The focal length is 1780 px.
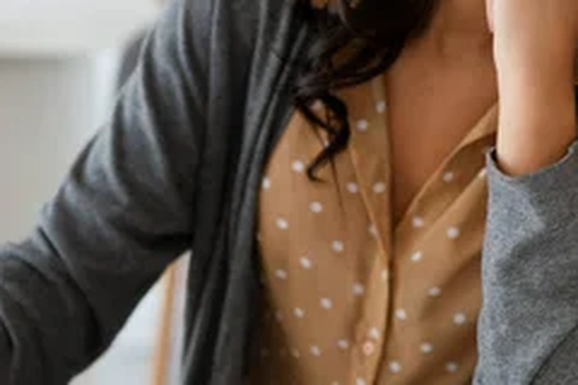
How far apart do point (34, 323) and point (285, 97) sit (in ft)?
0.89

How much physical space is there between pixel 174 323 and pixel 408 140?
0.69m

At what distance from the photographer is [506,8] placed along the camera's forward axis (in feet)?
4.02

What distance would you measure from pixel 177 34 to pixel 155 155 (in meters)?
0.10

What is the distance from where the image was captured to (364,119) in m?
1.37

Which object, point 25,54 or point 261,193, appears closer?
point 261,193

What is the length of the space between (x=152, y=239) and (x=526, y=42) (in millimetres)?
346

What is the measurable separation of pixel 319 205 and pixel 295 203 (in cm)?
2

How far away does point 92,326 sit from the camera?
4.39ft

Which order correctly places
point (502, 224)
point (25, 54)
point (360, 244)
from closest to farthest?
point (502, 224), point (360, 244), point (25, 54)

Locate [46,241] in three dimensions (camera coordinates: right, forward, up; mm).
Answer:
(-181, 1331, -37)

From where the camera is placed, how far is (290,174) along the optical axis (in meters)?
1.38

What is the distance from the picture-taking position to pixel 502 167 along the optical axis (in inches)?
47.0

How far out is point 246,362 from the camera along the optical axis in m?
1.46

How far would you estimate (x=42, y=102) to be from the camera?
365 centimetres

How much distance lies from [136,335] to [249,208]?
2.38 meters

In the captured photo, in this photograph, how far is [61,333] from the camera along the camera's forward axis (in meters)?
1.30

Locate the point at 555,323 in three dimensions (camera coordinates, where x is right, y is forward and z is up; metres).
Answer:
(0.17, 1.15, -0.08)

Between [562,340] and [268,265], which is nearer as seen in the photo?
[562,340]

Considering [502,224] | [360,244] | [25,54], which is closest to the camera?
[502,224]

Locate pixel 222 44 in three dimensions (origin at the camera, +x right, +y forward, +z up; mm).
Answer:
(-52, 1386, 116)

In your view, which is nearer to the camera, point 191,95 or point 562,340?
point 562,340

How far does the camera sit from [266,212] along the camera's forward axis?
1389mm
